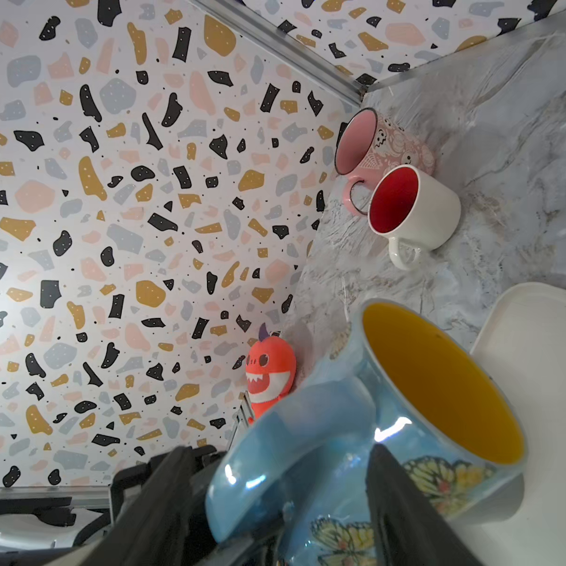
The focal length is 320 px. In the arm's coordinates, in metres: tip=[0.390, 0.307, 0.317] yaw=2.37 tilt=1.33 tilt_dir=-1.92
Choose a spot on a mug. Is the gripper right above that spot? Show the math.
Mug: pixel (444, 479)
Spot straight below the gripper: (297, 464)
Gap right in the picture ≈ 0.010 m
Gap up in the picture ≈ -0.002 m
Picture right, in the arm's axes = (cos(yaw), sin(yaw)) = (cos(2.37), sin(2.37)) = (-0.717, 0.697)
Picture up, in the arm's axes = (-sin(yaw), cos(yaw)) = (-0.697, -0.717)
Move = gap right × picture right + gap up × picture up = 0.010 × (-0.717, 0.697) + (-0.002) × (-0.697, -0.717) = (-0.006, 0.008) m
New position = tip + move = (0.390, 0.307) + (-0.006, 0.008) = (0.384, 0.315) m
Distance to move = √((-0.006)² + 0.008²) = 0.010 m
Lined up (within 0.02 m)? 0.010 < 0.02, so yes
